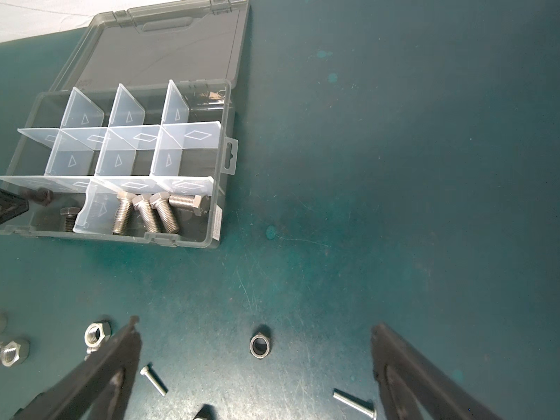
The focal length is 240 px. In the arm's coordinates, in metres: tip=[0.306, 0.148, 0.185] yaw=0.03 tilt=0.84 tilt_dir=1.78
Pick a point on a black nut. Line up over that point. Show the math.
Black nut: at (260, 345)
Spot straight below the gripper: (283, 309)
Error right in the picture: about -0.027 m
Error up in the picture: about -0.033 m
Picture right, in the arm's axes = (cos(yaw), sin(yaw)) = (cos(0.03), sin(0.03)) = (1.000, 0.030)
Picture up, in the arm's axes = (-sin(yaw), cos(yaw)) = (-0.030, 1.000)
Move = error right * picture right + error up * picture up = -0.027 * (1.000, 0.030) + (-0.033) * (-0.030, 1.000) = (-0.026, -0.034) m
New position = tip + move = (0.306, 0.148) + (-0.026, -0.034) = (0.280, 0.114) m
Length of the move = sqrt((-0.026)^2 + (-0.034)^2) = 0.043 m
Lined up before the move (within 0.02 m)? 0.043 >= 0.02, so no
